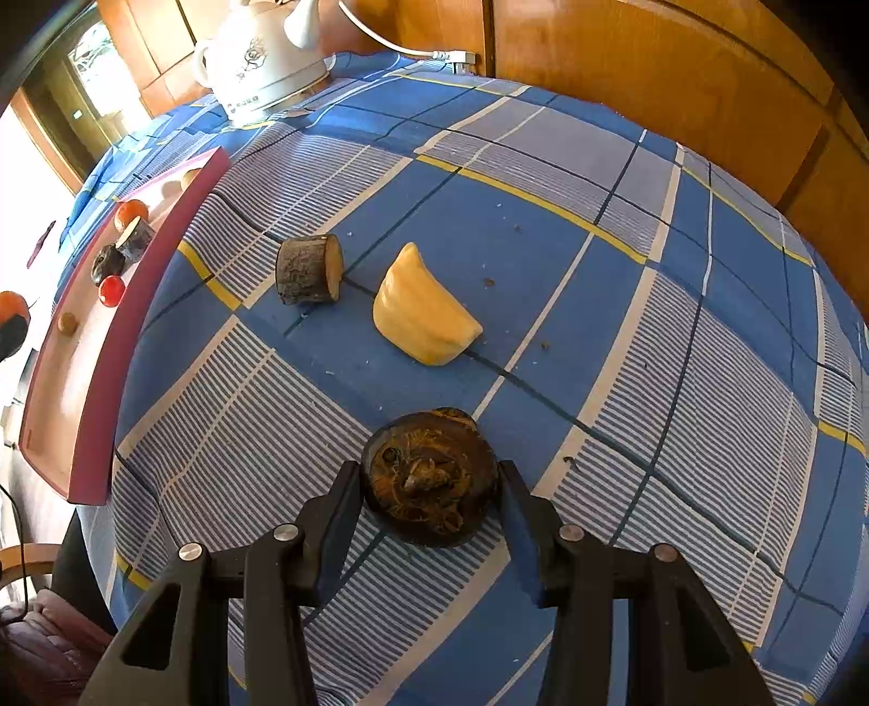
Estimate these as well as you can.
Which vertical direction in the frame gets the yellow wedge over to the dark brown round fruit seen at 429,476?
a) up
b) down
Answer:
b) down
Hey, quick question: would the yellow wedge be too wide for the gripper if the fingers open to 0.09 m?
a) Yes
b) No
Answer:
b) No
